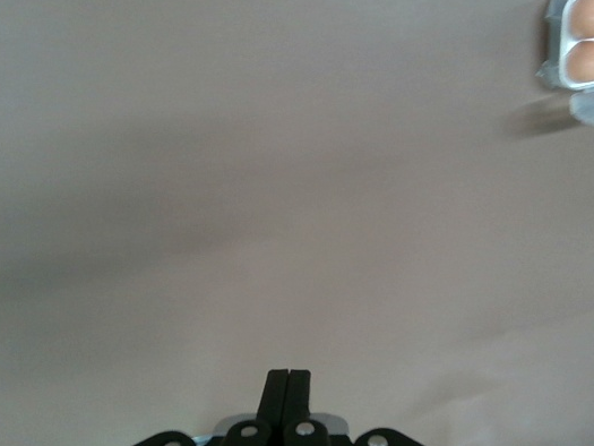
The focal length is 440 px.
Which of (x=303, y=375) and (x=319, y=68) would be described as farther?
(x=319, y=68)

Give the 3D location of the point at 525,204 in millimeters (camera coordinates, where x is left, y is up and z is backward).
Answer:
(-294, 24, -550)

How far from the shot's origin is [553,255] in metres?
0.586

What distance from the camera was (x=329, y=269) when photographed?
0.559 metres

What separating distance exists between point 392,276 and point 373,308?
0.053 metres

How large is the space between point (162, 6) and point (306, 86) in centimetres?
15.7

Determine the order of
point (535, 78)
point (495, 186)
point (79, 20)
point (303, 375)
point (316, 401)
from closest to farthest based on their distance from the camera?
point (303, 375)
point (79, 20)
point (535, 78)
point (495, 186)
point (316, 401)

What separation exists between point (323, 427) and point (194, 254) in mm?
433

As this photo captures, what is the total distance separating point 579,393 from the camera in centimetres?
70.5

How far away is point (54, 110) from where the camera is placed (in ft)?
1.482

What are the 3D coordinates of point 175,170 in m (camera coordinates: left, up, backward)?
(0.132, 0.058, -0.488)

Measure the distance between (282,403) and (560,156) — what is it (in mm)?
533

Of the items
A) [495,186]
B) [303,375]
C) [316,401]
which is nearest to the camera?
[303,375]

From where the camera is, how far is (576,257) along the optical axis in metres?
0.591

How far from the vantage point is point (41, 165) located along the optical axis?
0.472m

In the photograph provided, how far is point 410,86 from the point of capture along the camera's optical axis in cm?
47.6

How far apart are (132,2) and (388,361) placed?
543 mm

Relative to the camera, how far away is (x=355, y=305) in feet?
1.917

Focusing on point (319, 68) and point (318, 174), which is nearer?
point (319, 68)

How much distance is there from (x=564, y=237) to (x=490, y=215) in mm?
120

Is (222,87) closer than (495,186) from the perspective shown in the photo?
Yes

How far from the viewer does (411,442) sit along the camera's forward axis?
10.7cm

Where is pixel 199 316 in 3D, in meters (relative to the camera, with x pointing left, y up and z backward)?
(0.124, -0.120, -0.567)
